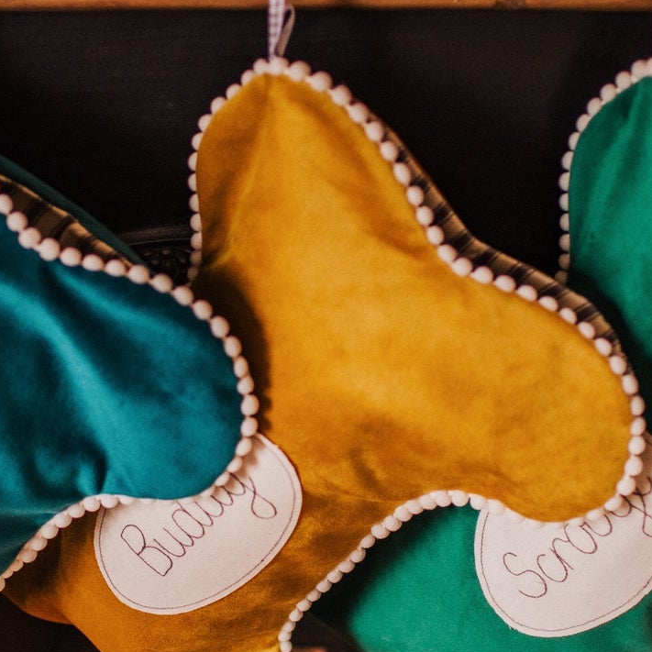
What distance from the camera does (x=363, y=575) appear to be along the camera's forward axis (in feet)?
2.97

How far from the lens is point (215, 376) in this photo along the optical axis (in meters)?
0.71

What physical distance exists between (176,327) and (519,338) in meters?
0.20

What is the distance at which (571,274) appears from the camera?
740mm

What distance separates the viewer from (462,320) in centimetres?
68

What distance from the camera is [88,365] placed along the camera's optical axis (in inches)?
27.9

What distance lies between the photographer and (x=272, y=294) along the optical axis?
2.37ft

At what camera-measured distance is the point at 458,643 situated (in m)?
0.85

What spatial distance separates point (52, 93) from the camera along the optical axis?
0.78m

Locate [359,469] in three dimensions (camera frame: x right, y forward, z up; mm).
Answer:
(22, 753, -92)

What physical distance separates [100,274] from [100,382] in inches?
2.6

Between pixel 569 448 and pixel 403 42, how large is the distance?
28 cm

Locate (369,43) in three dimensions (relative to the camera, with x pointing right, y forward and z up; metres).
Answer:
(0.03, 0.76, 0.18)

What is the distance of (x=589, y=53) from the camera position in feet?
2.48

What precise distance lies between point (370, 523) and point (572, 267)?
0.72 feet

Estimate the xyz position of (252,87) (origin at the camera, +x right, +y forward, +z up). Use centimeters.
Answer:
(-4, 69, 14)

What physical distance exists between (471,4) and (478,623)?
42 cm

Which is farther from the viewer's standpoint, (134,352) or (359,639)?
(359,639)

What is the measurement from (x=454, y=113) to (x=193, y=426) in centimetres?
27

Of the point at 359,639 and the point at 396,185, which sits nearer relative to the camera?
the point at 396,185

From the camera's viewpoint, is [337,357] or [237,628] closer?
[337,357]
